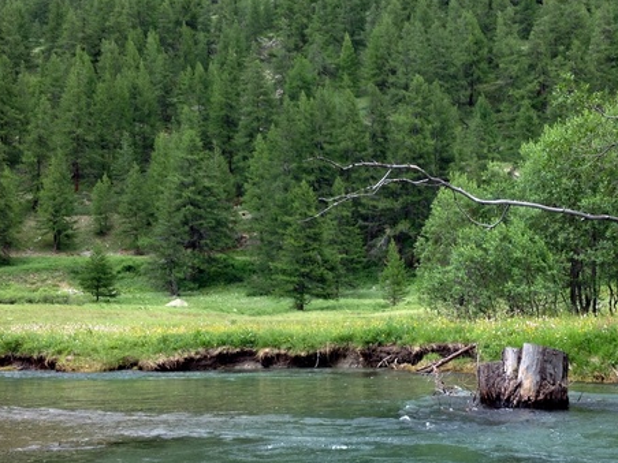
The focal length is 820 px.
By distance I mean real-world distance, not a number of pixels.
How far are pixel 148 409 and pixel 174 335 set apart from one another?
12723 millimetres

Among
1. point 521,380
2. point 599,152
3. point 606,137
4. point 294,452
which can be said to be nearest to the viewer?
point 599,152

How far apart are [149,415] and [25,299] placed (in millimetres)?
47236

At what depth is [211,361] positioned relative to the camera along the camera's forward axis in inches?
1233

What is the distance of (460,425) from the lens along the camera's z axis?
15773mm

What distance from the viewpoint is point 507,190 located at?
37560 mm

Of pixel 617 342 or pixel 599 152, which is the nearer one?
pixel 599 152

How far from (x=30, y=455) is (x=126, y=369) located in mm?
17406

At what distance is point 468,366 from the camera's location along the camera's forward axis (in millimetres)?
27070

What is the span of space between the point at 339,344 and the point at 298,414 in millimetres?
12414

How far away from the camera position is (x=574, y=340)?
80.6 ft

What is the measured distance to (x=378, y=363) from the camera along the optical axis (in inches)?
1166

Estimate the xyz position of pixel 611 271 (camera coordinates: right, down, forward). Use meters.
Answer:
(12.83, 1.67, 33.86)

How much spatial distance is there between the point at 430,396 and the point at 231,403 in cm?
500

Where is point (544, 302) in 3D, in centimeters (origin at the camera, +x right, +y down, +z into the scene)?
(1020, 307, 3477)

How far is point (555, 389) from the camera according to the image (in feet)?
57.6

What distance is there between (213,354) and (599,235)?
17172 mm

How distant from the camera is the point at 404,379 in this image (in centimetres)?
2549

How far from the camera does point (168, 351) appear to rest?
104ft

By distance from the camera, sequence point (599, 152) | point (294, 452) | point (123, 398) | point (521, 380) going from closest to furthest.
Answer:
1. point (599, 152)
2. point (294, 452)
3. point (521, 380)
4. point (123, 398)

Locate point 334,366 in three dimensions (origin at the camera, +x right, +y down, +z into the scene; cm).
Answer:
(94, 497, 3002)

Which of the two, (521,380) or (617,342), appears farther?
(617,342)

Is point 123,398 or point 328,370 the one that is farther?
point 328,370
